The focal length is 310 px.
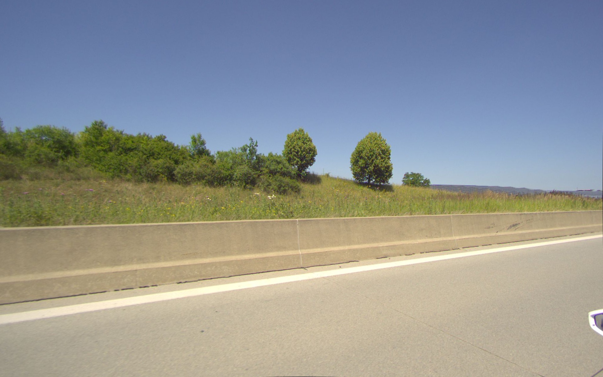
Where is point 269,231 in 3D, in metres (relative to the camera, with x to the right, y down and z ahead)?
(-0.66, 0.74, 5.94)

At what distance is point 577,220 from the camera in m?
13.2

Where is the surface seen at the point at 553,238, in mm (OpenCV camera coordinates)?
(8461, 1540, 10457)

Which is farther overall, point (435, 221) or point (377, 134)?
point (377, 134)

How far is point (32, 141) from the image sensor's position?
102 feet

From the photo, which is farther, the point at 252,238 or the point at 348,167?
the point at 348,167

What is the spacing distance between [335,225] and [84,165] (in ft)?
104

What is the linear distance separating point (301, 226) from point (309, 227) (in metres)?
0.20

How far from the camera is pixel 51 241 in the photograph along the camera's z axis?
4274 mm

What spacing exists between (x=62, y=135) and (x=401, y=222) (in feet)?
114

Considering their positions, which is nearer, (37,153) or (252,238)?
(252,238)

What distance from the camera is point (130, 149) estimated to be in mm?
31252

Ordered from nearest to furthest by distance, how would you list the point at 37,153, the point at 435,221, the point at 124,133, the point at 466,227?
the point at 435,221, the point at 466,227, the point at 37,153, the point at 124,133

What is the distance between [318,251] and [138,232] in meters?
3.33

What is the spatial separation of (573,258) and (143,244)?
9.11 m

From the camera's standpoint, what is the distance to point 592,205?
580 inches

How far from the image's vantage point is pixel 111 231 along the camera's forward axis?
4.63 meters

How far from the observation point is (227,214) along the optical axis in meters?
6.06

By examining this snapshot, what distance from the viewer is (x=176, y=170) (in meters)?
31.0

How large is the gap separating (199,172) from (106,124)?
10.4m

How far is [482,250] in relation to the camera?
26.2 feet

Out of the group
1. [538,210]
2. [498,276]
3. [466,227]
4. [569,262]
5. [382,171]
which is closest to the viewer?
[498,276]

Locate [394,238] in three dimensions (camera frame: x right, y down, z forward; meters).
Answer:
(2.22, 1.12, 7.57)
